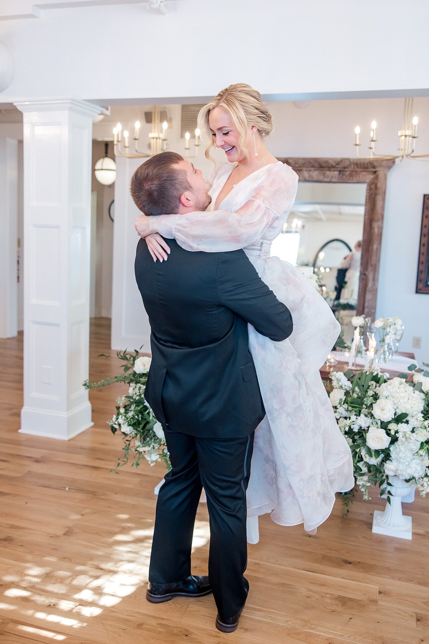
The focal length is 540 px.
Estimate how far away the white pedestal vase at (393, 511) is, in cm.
258.4
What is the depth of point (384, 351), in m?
3.385
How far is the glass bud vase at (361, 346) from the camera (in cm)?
342.8
